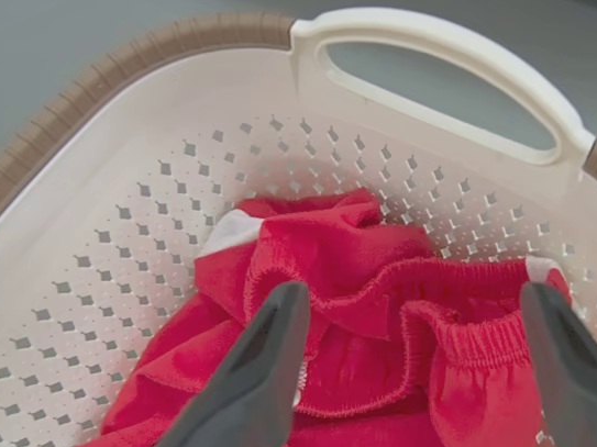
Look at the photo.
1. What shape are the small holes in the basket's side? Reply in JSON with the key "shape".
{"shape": "diamond"}
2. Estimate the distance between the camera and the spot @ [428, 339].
234 mm
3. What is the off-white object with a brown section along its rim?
It is a plastic laundry-style basket with perforated sides.
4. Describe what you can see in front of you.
I see an off-white plastic basket with perforated sides, a looped handle and a brown section on its rim. Crumpled red fabric with gathered edges and some white parts lies inside it. My two dark gripper fingers reach in over the fabric from the bottom of the view.
